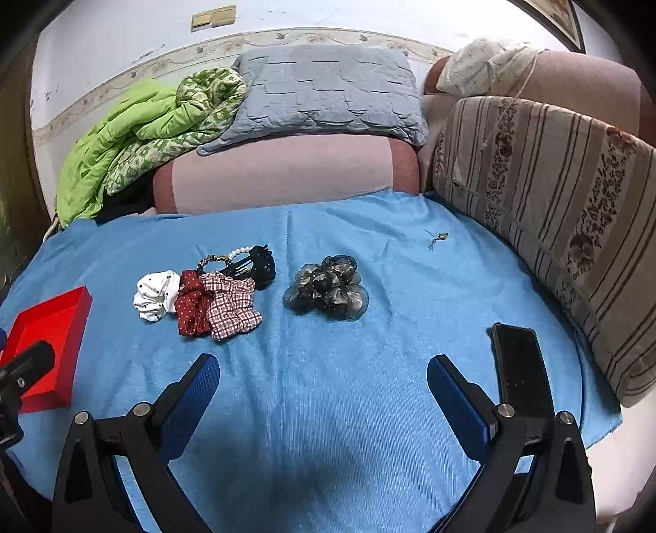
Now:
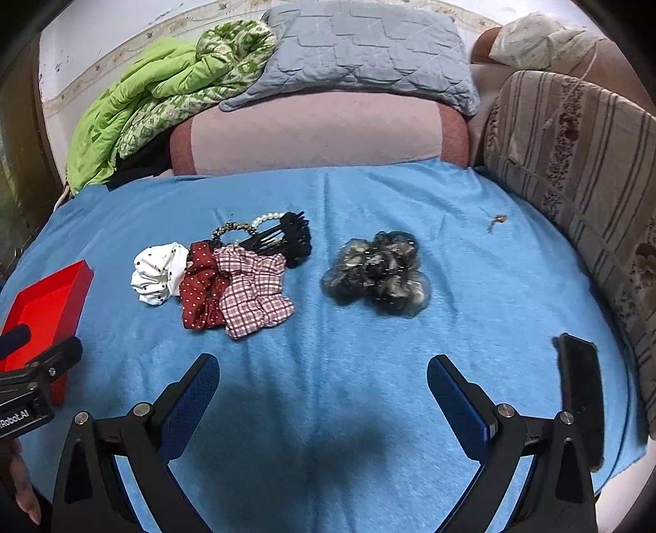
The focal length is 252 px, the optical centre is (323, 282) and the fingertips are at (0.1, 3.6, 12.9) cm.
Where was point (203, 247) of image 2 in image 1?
[192, 273]
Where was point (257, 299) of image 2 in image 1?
[234, 311]
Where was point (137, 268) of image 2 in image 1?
[139, 290]
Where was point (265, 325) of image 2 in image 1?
[240, 330]
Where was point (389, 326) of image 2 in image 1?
[336, 327]
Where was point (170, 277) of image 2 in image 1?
[166, 297]
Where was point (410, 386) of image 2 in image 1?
[353, 369]
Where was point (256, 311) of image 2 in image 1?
[234, 319]
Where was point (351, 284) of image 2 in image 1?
[303, 297]
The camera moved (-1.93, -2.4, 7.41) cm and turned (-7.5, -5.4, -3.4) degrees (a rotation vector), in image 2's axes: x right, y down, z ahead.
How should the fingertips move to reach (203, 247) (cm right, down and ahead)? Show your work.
In image 1: (192, 273)
Lens distortion: too large to triangulate
Estimated depth ~ 22.9 cm
Right of the camera ~ -11.9 cm
Down from the camera ~ -3.5 cm
From the fingertips = (right, down, depth) - fingertips = (-11.9, -3.5, 22.9) - (0.1, 3.6, 12.9) = (-12.0, -7.1, 10.0) cm
Between the fingers? no
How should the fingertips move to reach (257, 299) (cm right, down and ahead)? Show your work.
In image 1: (234, 311)
Lens distortion: small
Without the rotation = (234, 311) rotated by (7.5, 5.4, 3.4) degrees = (260, 273)
Parallax in y = 273 - 299 = -26 px
Pixels from centre = 273 - 282 = -9 px
Depth = (focal length * move down - pixels from centre * move ahead) / parallax = (252 * (-2.4) - (-9) * 7.41) / (-26) = (-604.8 - (-66.69)) / (-26) = -538.11 / (-26) = 20.7 cm
Right of the camera ~ -5.6 cm
Down from the camera ~ 1.5 cm
From the fingertips = (right, down, depth) - fingertips = (-5.6, 1.5, 20.7) - (0.1, 3.6, 12.9) = (-5.7, -2.1, 7.8) cm
Between the fingers? no
